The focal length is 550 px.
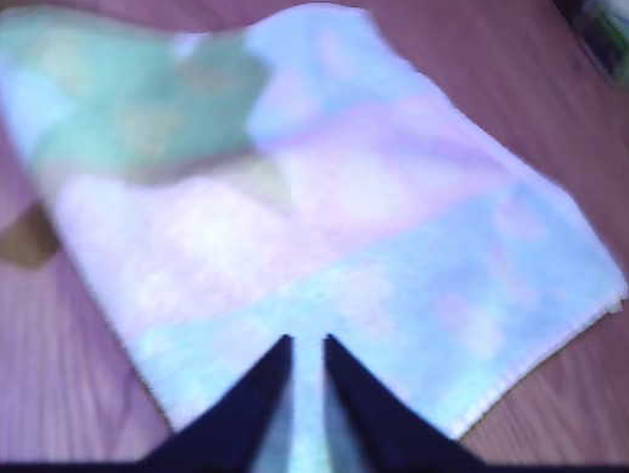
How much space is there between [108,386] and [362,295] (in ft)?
0.352

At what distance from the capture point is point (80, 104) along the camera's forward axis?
0.240 meters

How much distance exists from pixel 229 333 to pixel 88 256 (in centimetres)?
5.9

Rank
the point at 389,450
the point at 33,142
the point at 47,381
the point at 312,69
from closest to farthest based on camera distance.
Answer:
1. the point at 389,450
2. the point at 47,381
3. the point at 33,142
4. the point at 312,69

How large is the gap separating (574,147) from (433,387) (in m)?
0.215

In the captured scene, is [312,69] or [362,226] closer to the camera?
[362,226]

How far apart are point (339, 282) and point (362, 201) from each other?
51 mm

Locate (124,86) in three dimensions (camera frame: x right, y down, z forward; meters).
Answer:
(-0.089, -0.070, 0.258)

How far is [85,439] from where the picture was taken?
17.2cm

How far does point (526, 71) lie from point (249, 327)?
0.302 meters

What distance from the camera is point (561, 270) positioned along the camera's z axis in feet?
0.927

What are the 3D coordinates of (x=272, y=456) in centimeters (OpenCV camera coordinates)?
(-0.7, 3.8, 9.5)

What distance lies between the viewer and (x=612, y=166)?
358mm

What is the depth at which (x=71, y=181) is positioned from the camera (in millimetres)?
215

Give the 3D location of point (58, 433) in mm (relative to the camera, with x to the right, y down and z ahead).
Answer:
(-80, 61, 171)

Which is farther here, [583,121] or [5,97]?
[583,121]

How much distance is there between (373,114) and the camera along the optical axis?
31.5 centimetres

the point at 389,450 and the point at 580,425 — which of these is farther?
the point at 580,425

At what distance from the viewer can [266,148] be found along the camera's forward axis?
265 mm

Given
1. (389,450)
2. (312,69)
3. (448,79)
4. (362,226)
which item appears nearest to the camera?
(389,450)

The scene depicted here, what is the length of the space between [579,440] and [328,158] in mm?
165

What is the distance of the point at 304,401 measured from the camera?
198 mm

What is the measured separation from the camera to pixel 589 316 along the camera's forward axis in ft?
0.869
